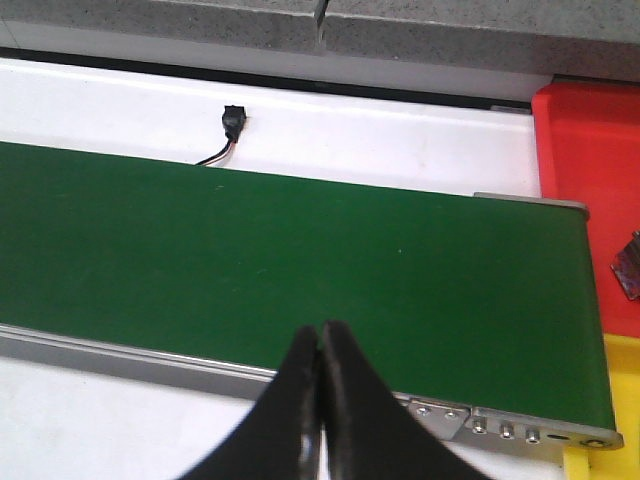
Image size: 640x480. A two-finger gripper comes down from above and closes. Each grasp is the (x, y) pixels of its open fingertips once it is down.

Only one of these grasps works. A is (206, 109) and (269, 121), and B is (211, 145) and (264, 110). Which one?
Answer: A

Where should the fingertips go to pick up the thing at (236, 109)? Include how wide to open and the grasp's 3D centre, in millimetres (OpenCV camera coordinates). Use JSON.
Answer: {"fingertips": [[209, 121], [260, 122]], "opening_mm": 53, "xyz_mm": [-83, -108, 503]}

